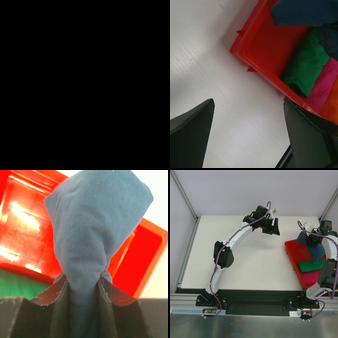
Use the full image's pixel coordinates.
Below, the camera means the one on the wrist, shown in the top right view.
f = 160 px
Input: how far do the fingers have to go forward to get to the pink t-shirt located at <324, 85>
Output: around 205mm
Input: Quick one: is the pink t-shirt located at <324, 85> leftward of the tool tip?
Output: no
